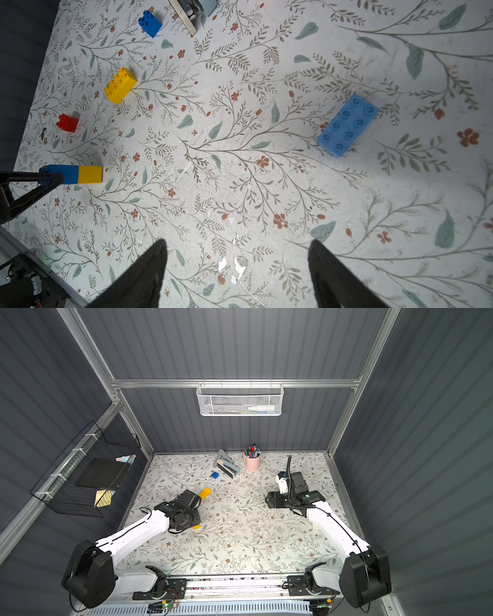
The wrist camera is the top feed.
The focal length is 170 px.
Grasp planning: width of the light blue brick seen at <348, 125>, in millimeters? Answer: 32
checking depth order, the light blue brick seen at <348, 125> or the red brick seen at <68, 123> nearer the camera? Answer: light blue brick
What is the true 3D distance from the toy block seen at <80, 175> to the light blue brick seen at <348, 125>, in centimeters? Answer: 42.8
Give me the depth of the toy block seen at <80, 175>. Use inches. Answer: 12.1
